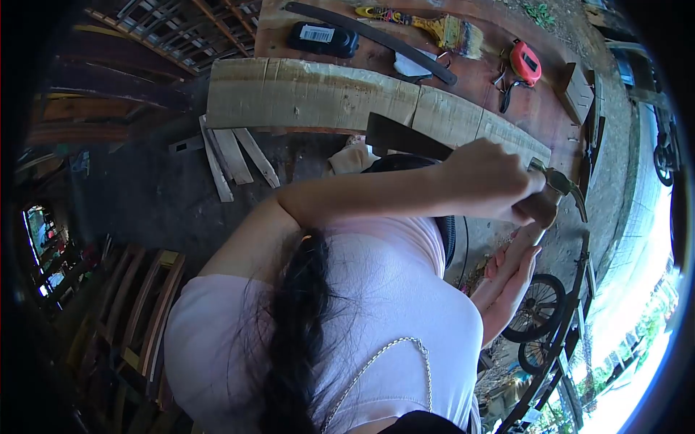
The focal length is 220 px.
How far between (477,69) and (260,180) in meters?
1.303

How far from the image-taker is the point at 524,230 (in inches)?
9.51

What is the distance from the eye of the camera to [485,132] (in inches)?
11.12

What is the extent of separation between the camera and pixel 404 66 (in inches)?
10.33

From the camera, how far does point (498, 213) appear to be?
176mm

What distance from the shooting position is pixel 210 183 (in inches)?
51.30

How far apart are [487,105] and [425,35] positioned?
0.503 ft

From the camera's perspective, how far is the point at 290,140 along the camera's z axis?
3.797 ft

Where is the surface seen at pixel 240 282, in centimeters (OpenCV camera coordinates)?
(-7.7, 4.3, 13.7)

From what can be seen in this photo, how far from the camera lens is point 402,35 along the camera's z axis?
0.246 meters

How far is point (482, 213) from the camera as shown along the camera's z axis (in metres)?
0.179

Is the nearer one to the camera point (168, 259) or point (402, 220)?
point (402, 220)

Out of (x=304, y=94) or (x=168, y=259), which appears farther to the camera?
(x=168, y=259)

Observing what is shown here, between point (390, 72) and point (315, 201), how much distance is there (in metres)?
0.225

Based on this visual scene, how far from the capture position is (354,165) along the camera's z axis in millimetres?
391

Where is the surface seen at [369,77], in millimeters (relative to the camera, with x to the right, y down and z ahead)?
(27, -206, 270)

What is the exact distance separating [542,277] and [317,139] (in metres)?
2.172

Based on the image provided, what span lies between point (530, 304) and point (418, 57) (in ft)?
5.995

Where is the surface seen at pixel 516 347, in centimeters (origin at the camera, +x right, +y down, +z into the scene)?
(174.7, 134.8, 155.2)

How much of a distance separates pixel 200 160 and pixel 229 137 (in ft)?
1.178
